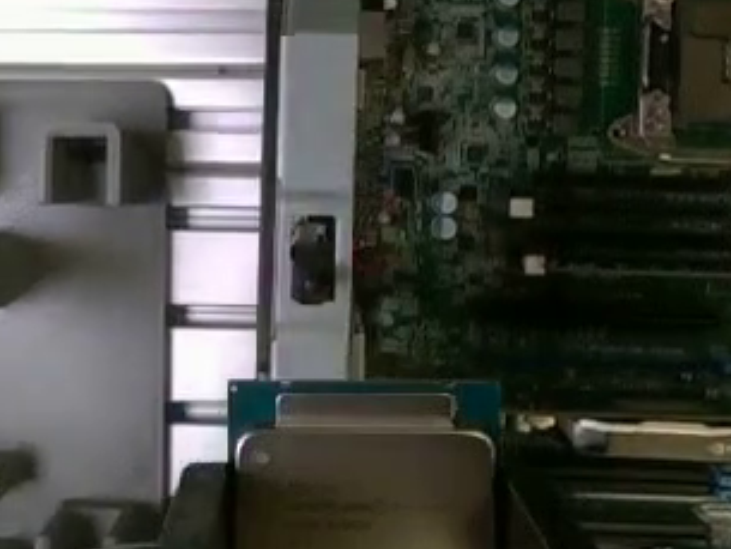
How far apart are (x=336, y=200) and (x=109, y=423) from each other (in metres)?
0.210

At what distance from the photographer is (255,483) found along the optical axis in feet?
0.474

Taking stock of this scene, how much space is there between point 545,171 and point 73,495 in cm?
22.6

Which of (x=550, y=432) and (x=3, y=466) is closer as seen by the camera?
(x=550, y=432)

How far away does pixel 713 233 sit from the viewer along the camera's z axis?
361 mm

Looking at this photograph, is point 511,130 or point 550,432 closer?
point 550,432

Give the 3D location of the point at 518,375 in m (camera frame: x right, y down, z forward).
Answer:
(0.056, 0.037, 0.361)

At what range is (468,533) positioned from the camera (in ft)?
0.477

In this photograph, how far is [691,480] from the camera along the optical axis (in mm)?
367

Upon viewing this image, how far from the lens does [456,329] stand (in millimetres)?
365

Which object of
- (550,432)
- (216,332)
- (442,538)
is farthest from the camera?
(216,332)

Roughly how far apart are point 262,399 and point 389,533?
2.8 centimetres

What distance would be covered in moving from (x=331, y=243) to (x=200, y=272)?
18.0 cm

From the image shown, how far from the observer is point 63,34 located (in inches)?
14.44

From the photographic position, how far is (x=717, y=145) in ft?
1.179

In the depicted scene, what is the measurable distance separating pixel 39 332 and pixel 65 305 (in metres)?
0.015

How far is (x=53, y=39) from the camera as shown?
0.367 meters

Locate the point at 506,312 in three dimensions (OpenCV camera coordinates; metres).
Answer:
(0.053, 0.014, 0.363)

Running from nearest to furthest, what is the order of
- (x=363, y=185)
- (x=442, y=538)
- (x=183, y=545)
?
(x=183, y=545), (x=442, y=538), (x=363, y=185)

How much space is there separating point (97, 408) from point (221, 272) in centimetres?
7.4

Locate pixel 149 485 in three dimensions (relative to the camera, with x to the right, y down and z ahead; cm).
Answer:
(-8.7, 8.4, 38.0)

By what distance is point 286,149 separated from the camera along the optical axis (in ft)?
0.674

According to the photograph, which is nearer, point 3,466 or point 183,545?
point 183,545
